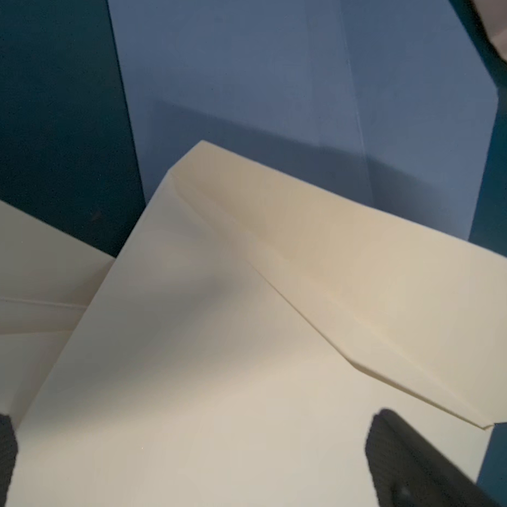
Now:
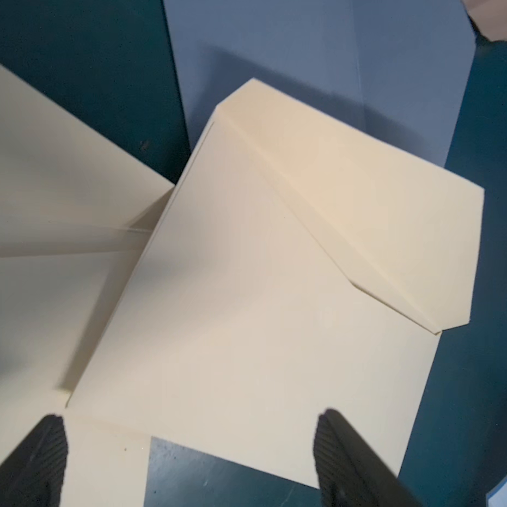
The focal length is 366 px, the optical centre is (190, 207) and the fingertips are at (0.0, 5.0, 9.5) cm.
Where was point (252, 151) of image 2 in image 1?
[213, 216]
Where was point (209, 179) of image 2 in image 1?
[156, 250]
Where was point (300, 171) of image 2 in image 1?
[273, 238]
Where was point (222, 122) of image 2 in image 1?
[173, 187]
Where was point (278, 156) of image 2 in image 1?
[246, 221]
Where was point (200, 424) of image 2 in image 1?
out of view
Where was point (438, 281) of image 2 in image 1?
[478, 367]
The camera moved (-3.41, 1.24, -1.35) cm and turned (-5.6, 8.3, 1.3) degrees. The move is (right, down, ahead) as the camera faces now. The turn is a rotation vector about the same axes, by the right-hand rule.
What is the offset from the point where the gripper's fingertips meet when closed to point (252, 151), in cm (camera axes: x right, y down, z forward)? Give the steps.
Match in image 1: (213, 216)
Lens distortion: small
With the camera's turn undone = (213, 216) rotated by (5.6, -8.3, -1.3) degrees = (160, 180)
Shift in x = 160 - 252 = -92 px
Pixels from centre = 160 - 190 = -30 px
Depth = (focal length * move right - pixels from centre * move ahead) / shift = (366 * (-3.41) - (-30) * (-1.35)) / (-92) = (-1248.06 - 40.5) / (-92) = -1288.56 / (-92) = 14.0 cm
Right of the camera = (x - centre x) * depth / focal length = (252 - 190) * 14.0 / 366 = 2.4 cm
Down from the camera = (y - centre y) * depth / focal length = (151 - 207) * 14.0 / 366 = -2.1 cm
Offset = (right, down, depth) - fingertips = (2.4, -2.1, 14.0) - (0.0, 5.0, 9.5) = (2.4, -7.1, 4.5) cm
Is that point where the fingertips would close? no
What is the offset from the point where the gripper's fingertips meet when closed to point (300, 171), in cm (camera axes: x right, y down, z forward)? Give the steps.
Match in image 1: (273, 238)
Lens distortion: small
With the camera's turn undone = (273, 238) rotated by (5.6, -8.3, -1.3) degrees = (219, 201)
Shift in x = 219 - 300 = -81 px
Pixels from centre = 219 - 190 = 29 px
Depth = (focal length * move right - pixels from centre * move ahead) / shift = (366 * (-3.41) - 29 * (-1.35)) / (-81) = (-1248.06 - (-39.15)) / (-81) = -1208.91 / (-81) = 14.9 cm
Right of the camera = (x - centre x) * depth / focal length = (300 - 190) * 14.9 / 366 = 4.5 cm
Down from the camera = (y - centre y) * depth / focal length = (171 - 207) * 14.9 / 366 = -1.5 cm
Offset = (right, down, depth) - fingertips = (4.5, -1.5, 14.9) - (0.0, 5.0, 9.5) = (4.5, -6.5, 5.4) cm
Is that point where the fingertips would close? no
